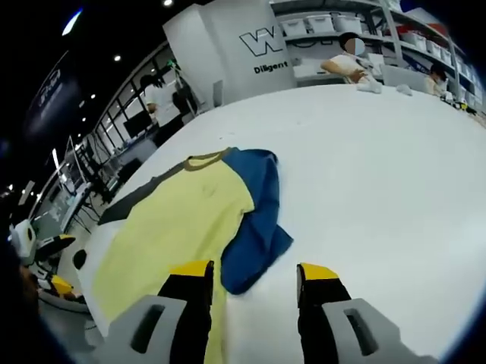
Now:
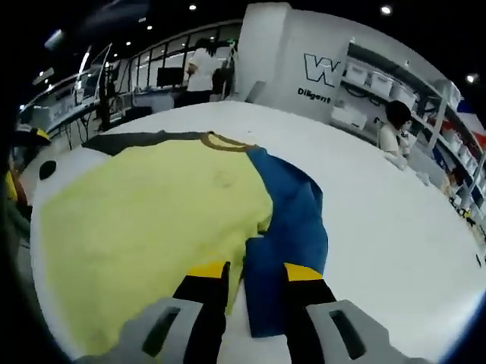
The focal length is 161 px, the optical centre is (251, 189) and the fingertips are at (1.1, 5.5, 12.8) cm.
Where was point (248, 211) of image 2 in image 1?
[232, 204]
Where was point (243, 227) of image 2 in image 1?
[231, 220]
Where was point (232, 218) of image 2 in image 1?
[223, 216]
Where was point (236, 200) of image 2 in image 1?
[222, 202]
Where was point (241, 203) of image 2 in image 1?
[226, 202]
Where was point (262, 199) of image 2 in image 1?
[240, 189]
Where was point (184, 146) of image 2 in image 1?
[174, 181]
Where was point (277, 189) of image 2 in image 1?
[252, 176]
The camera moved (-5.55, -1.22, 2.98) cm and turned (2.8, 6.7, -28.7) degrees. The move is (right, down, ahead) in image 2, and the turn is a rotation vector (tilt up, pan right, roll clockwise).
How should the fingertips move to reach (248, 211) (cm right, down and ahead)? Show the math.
Match in image 1: (232, 204)
Lens distortion: small
Without the rotation = (232, 204) rotated by (-2.8, -6.7, 28.7) degrees = (206, 196)
Disparity in x = 206 - 248 = -42 px
Pixels from centre = 206 - 251 = -45 px
Depth = (focal length · move right - pixels from centre · move ahead) / disparity = (161 · (-5.55) - (-45) · 2.98) / (-42) = (-893.55 - (-134.1)) / (-42) = -759.45 / (-42) = 18.1 cm
Right of the camera = (x - centre x) · depth / focal length = (248 - 251) · 18.1 / 161 = -0.3 cm
Down from the camera = (y - centre y) · depth / focal length = (211 - 189) · 18.1 / 161 = 2.5 cm
Offset = (right, down, depth) - fingertips = (-0.3, 2.5, 18.1) - (1.1, 5.5, 12.8) = (-1.4, -3.0, 5.3) cm
Is that point where the fingertips would close? no
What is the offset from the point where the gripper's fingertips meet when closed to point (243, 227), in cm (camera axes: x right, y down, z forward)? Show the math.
Match in image 1: (231, 220)
Lens distortion: small
Without the rotation = (231, 220) rotated by (-2.8, -6.7, 28.7) degrees = (197, 210)
Disparity in x = 197 - 243 = -46 px
Pixels from centre = 197 - 251 = -54 px
Depth = (focal length · move right - pixels from centre · move ahead) / disparity = (161 · (-5.55) - (-54) · 2.98) / (-46) = (-893.55 - (-160.92)) / (-46) = -732.63 / (-46) = 15.9 cm
Right of the camera ≈ -0.9 cm
Down from the camera ≈ 3.9 cm
Offset = (right, down, depth) - fingertips = (-0.9, 3.9, 15.9) - (1.1, 5.5, 12.8) = (-2.0, -1.6, 3.1) cm
Is that point where the fingertips would close? no
